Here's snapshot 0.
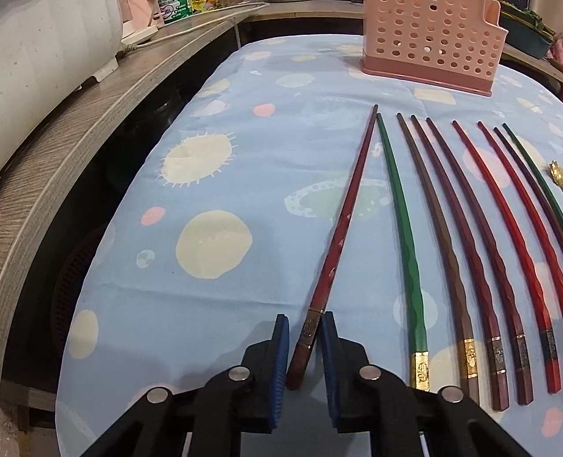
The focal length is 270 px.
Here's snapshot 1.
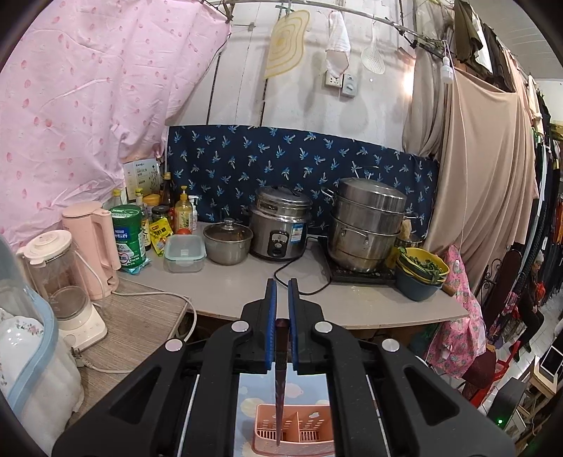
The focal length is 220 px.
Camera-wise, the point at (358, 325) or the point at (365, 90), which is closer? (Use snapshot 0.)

point at (358, 325)

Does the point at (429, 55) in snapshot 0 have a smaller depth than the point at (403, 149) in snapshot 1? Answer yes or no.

yes

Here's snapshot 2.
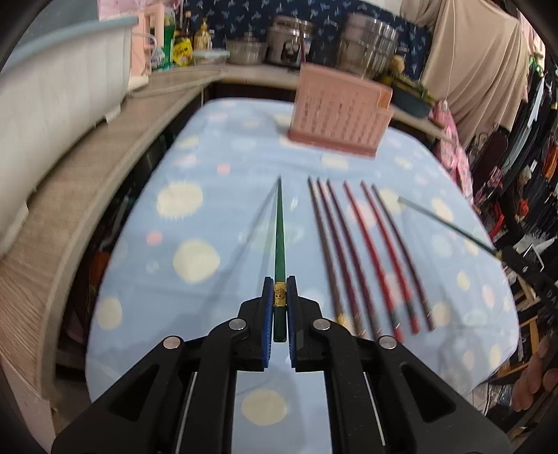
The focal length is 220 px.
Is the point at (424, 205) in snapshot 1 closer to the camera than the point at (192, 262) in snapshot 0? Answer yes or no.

no

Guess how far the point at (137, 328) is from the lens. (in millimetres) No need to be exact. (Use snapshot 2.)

146

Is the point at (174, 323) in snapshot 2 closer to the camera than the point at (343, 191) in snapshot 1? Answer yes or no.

yes

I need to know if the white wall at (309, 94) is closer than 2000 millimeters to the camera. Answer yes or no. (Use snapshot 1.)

yes

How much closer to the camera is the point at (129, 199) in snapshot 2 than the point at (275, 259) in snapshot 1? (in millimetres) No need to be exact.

425

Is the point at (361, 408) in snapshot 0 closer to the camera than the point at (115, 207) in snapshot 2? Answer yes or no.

yes

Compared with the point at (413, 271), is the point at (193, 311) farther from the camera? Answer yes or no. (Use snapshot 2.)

no

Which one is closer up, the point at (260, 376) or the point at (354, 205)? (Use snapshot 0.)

point at (260, 376)

